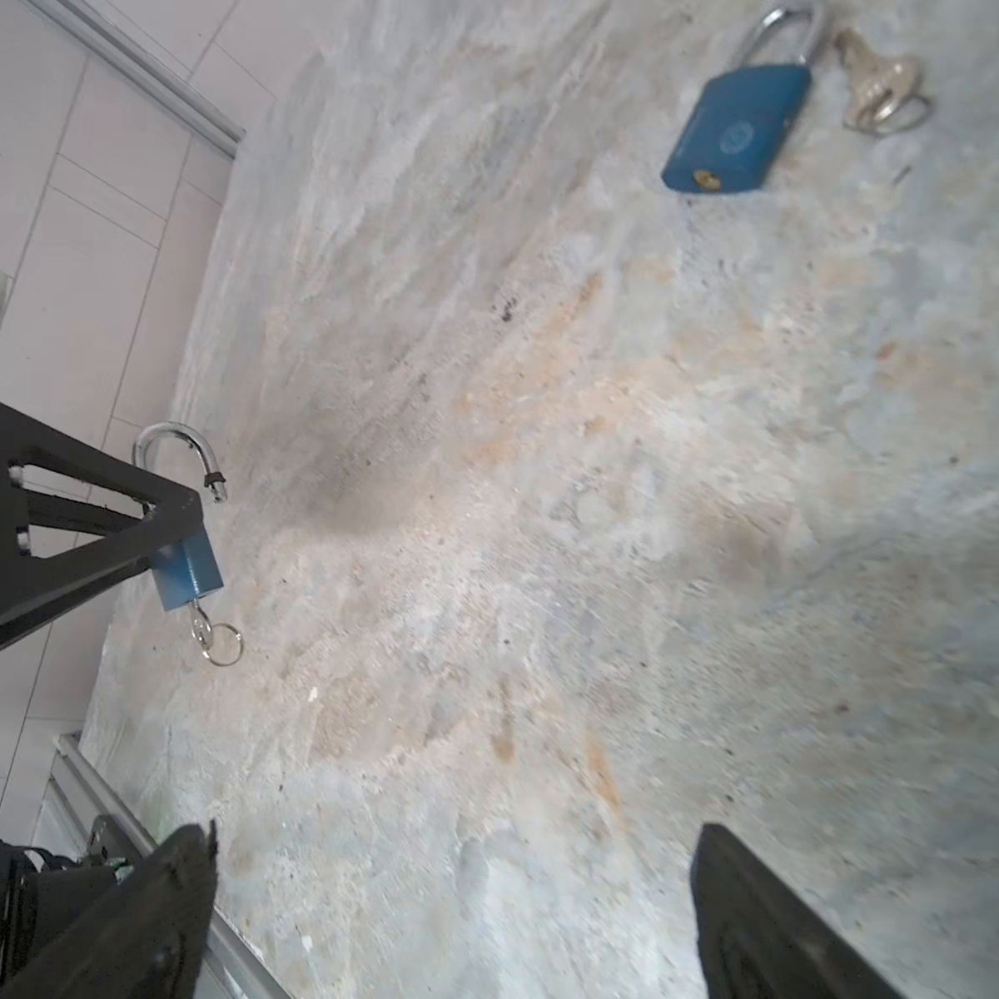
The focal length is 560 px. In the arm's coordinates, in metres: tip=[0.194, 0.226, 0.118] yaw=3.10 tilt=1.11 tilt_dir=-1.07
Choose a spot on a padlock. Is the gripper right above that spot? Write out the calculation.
Padlock: at (747, 109)
Going straight down, the gripper lands at: (697, 830)
Error right in the image ≈ 0.065 m
Error up in the image ≈ 0.212 m
Image right, in the arm's axes = (cos(yaw), sin(yaw)) = (cos(3.10), sin(3.10)) = (-0.999, 0.042)
Image up, in the arm's axes = (-sin(yaw), cos(yaw)) = (-0.042, -0.999)
Move = error right × image right + error up × image up = 0.065 × (-0.999, 0.042) + 0.212 × (-0.042, -0.999) = (-0.074, -0.209) m
New position = tip + move = (0.194, 0.226) + (-0.074, -0.209) = (0.120, 0.017) m
Distance to move = √((-0.074)² + (-0.209)²) = 0.222 m
Lined up (within 0.02 m)? 0.222 ≥ 0.02, so no
